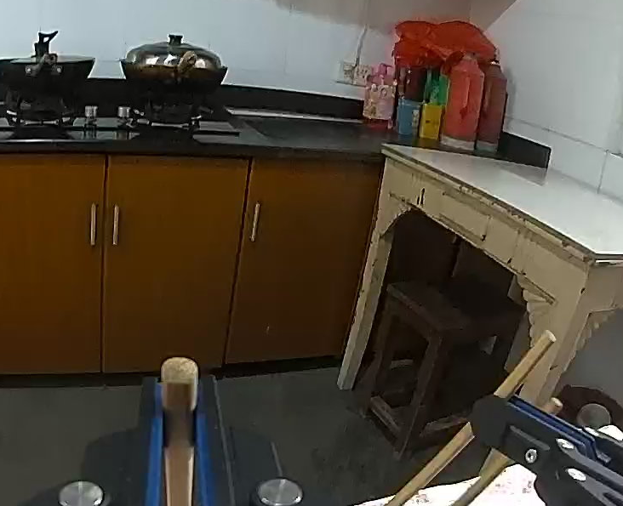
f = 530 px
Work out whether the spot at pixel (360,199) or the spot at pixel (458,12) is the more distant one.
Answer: The spot at pixel (458,12)
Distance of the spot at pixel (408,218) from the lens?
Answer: 153 cm
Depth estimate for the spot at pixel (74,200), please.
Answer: 120 cm
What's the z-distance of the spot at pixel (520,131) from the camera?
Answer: 196 cm
